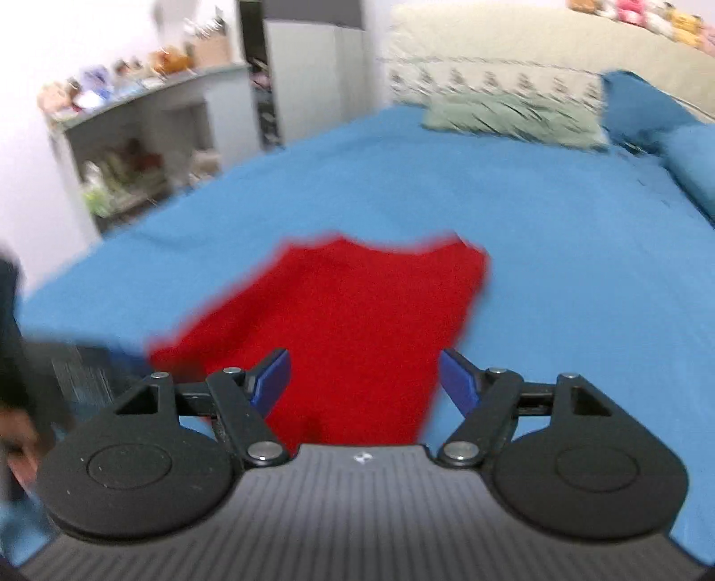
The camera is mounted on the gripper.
- depth reading for the surface at [452, 444]: 6 centimeters.
- measured distance the surface at [628, 247] to the surface at [604, 367]: 34 centimeters.
- estimated depth of the surface at [628, 247]: 44 centimeters.
- closer: the surface at [341, 1] or the surface at [203, 52]: The surface at [203, 52].
- straight-line distance the surface at [341, 1] to the surface at [452, 444]: 181 centimeters.
- depth to the surface at [604, 367]: 25 centimeters.
- the surface at [338, 415] z distance from camera: 23 centimeters.
- the surface at [342, 427] camera distance: 22 centimeters.
